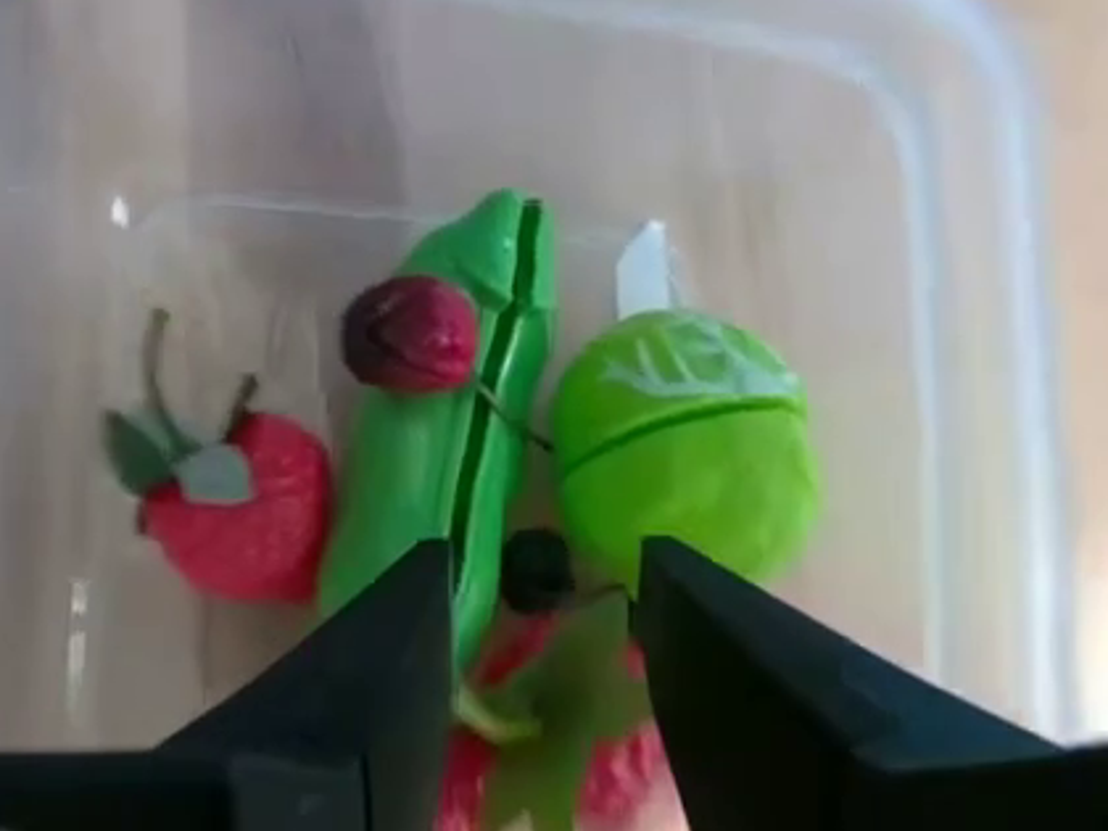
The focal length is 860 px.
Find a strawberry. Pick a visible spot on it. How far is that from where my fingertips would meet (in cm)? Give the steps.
Where the fingertips would meet: pixel (558, 573), depth: about 10.9 cm
Strawberry: pixel (233, 515), depth: about 13.5 cm
Forward = object depth - fingertip depth = 13.5 - 10.9 = 2.6 cm
Right of the fingertips: about -4.9 cm
Down from the fingertips: about -0.5 cm
Distance = sqrt(forward^2 + right^2 + down^2) = sqrt(2.6^2 + (-4.9)^2 + (-0.5)^2) = 5.6 cm
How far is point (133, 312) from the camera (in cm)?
16.4
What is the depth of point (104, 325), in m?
0.16
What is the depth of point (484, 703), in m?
0.14
